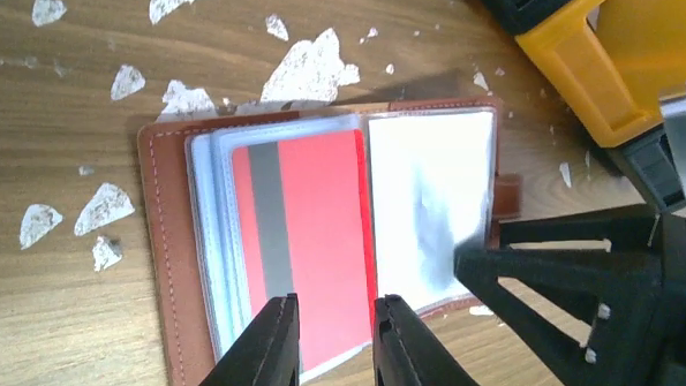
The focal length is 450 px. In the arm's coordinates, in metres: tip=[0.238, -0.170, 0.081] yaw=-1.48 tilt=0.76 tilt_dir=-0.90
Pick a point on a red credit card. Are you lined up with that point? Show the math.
Red credit card: pixel (300, 187)
Going straight down, the gripper lands at: (214, 262)
Offset right in the image: about 0.030 m
Offset up in the image: about 0.022 m
Image right, in the arm's axes = (cos(yaw), sin(yaw)) = (cos(-1.48), sin(-1.48)) = (0.091, -0.996)
Image up, in the arm's axes = (-sin(yaw), cos(yaw)) = (0.996, 0.091)
Move = offset right * image right + offset up * image up = 0.030 * (0.091, -0.996) + 0.022 * (0.996, 0.091) = (0.025, -0.028) m
Goal = tip + move = (0.238, -0.170) + (0.025, -0.028) = (0.263, -0.198) m
Length of the move = sqrt(0.025^2 + (-0.028)^2) = 0.038 m
Lined up (within 0.02 m)? 0.038 >= 0.02, so no
